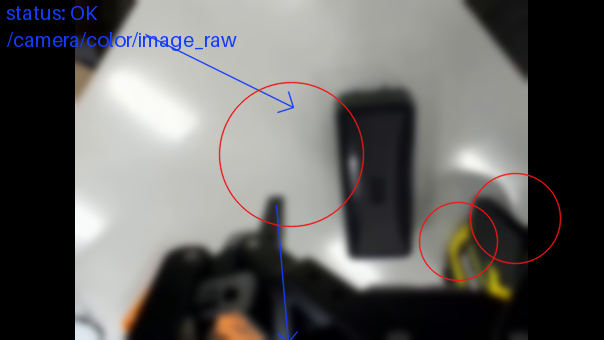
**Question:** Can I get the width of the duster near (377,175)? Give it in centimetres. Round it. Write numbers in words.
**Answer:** Five centimetres

